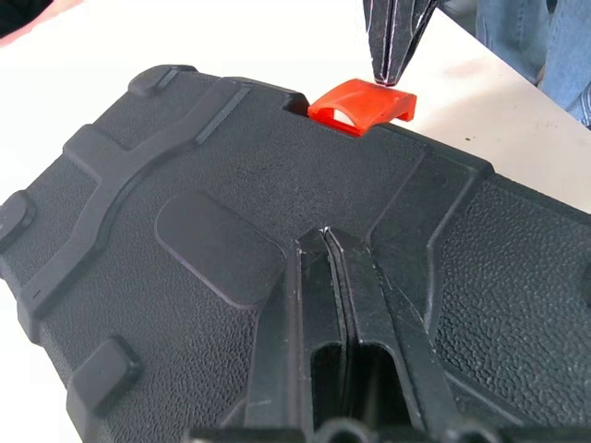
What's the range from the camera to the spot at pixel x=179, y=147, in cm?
Around 15 cm.
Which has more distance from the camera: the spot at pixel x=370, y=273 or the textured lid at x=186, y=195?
The textured lid at x=186, y=195 is deeper.
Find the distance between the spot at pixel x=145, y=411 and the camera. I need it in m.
I'd estimate 0.10 m.
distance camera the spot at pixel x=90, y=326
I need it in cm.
12 cm or so.
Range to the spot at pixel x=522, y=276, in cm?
Close to 9 cm.
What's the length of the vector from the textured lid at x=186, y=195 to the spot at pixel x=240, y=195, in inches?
approx 1 in
